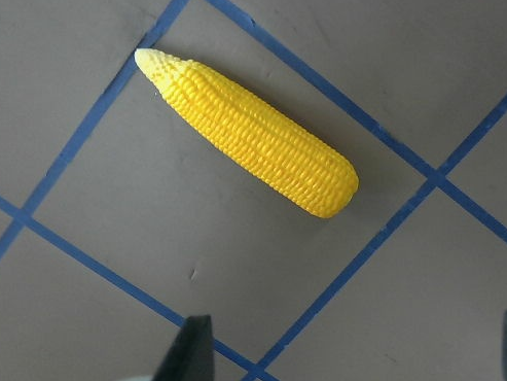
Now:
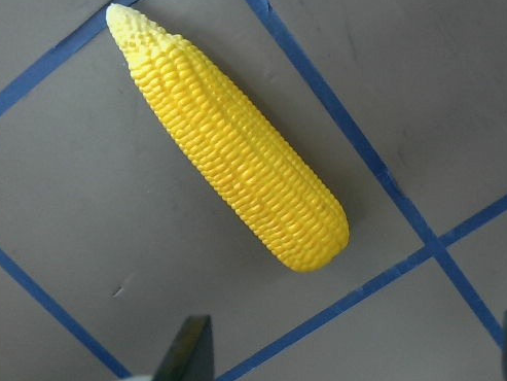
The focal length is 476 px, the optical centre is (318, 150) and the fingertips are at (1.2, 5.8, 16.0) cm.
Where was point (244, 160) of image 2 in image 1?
[260, 139]
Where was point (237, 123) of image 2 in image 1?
[248, 112]
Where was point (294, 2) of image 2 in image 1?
[271, 13]
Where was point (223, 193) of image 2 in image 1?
[252, 169]
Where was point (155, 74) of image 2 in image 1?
[180, 91]
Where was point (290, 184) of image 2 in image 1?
[300, 149]
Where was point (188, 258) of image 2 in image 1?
[241, 234]
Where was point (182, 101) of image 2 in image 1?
[204, 106]
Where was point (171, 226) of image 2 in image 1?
[221, 211]
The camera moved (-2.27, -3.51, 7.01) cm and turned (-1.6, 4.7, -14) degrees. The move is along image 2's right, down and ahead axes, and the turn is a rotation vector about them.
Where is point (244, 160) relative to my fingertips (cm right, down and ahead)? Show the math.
Match in image 1: (260, 139)
Lens distortion: small
Without the rotation = (260, 139) rotated by (1.6, -4.7, 14) degrees = (226, 107)
Shift in y = 107 - 160 = -53 px
Pixels from centre = 107 - 150 = -43 px
Depth = (focal length × move down - pixels from centre × move ahead) / shift = (476 × (-3.51) - (-43) × 7.01) / (-53) = (-1670.76 - (-301.43)) / (-53) = -1369.33 / (-53) = 25.8 cm
Right of the camera = (x - centre x) × depth / focal length = (244 - 318) × 25.8 / 476 = -4.0 cm
Down from the camera = (y - centre y) × depth / focal length = (160 - 150) × 25.8 / 476 = 0.5 cm
From the fingertips = (right, down, depth) - fingertips = (-4.0, 0.5, 25.8) - (1.2, 5.8, 16.0) = (-5.2, -5.3, 9.8) cm
Is that point where the fingertips would close? no
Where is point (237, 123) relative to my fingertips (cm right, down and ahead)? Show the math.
Match in image 1: (248, 112)
Lens distortion: small
Without the rotation = (248, 112) rotated by (1.6, -4.7, 14) degrees = (221, 77)
Shift in y = 77 - 123 = -46 px
Pixels from centre = 77 - 150 = -73 px
Depth = (focal length × move down - pixels from centre × move ahead) / shift = (476 × (-3.51) - (-73) × 7.01) / (-46) = (-1670.76 - (-511.73)) / (-46) = -1159.03 / (-46) = 25.2 cm
Right of the camera = (x - centre x) × depth / focal length = (237 - 318) × 25.2 / 476 = -4.3 cm
Down from the camera = (y - centre y) × depth / focal length = (123 - 150) × 25.2 / 476 = -1.4 cm
From the fingertips = (right, down, depth) - fingertips = (-4.3, -1.4, 25.2) - (1.2, 5.8, 16.0) = (-5.5, -7.2, 9.2) cm
Is that point where the fingertips would close? no
